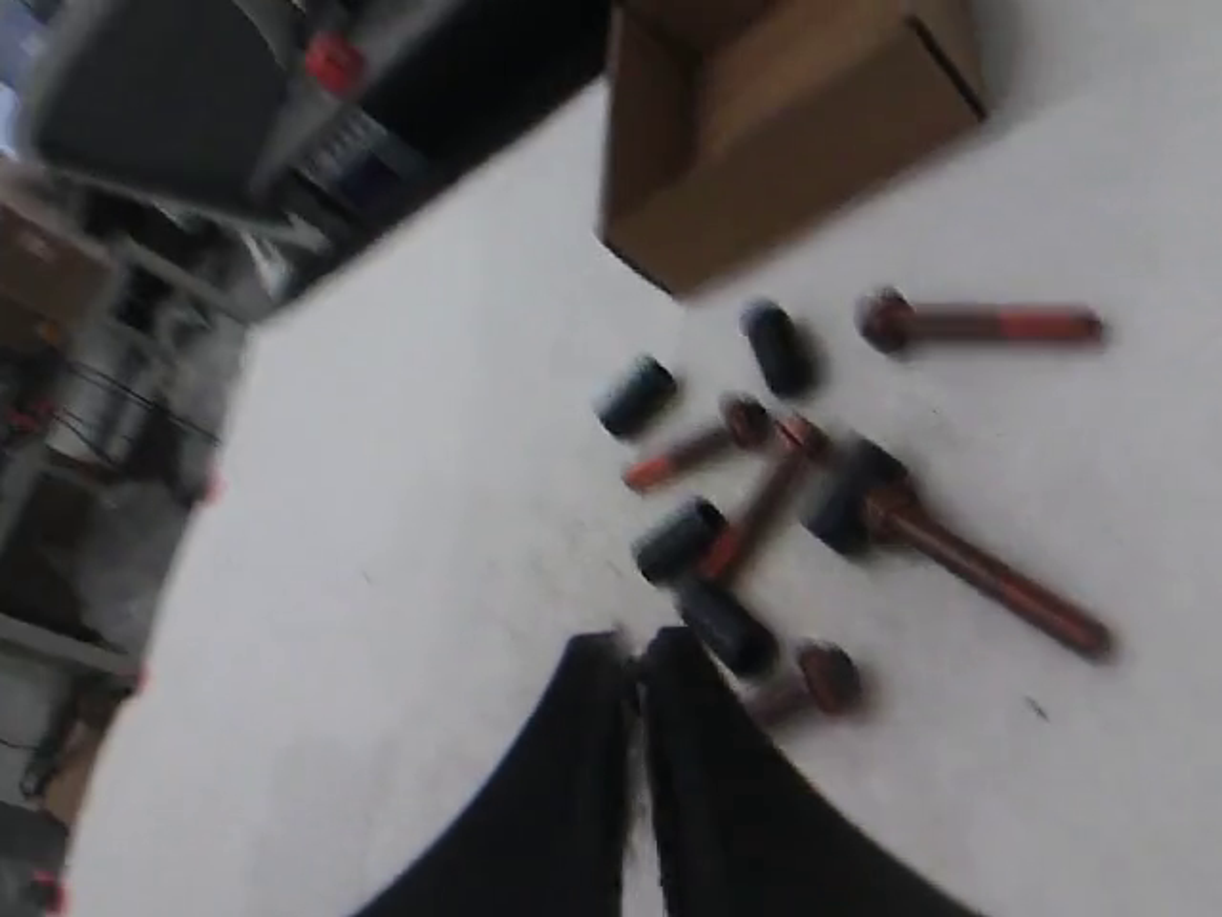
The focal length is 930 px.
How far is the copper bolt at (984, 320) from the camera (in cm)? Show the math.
Actual size ≈ 6.5 cm
Edge pixels: (860, 320), (1100, 320)
Size in the image = 1100 − 860 = 240 px
Depth = focal length × actual size / size in the image = 930 × 6.5 / 240 = 25.2 cm
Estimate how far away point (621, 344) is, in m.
0.360
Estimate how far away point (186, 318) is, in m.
2.533
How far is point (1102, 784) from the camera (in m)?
0.196
